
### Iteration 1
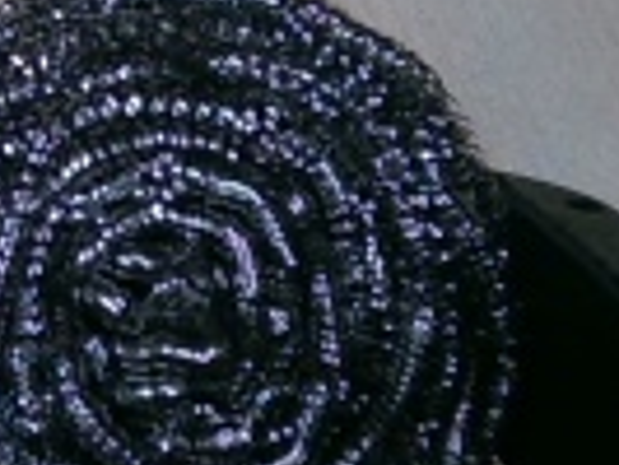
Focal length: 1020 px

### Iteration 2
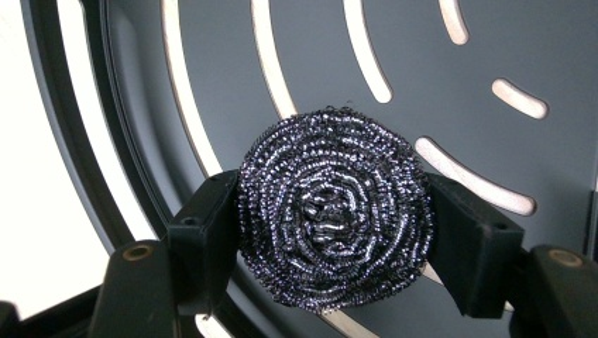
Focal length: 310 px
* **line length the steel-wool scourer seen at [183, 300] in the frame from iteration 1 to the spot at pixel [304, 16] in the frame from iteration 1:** 0.9 in
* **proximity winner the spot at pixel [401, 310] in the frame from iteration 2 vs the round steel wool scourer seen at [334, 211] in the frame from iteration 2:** the round steel wool scourer seen at [334, 211] in the frame from iteration 2
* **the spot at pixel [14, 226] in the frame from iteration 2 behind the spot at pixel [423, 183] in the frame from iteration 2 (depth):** 2.3 in
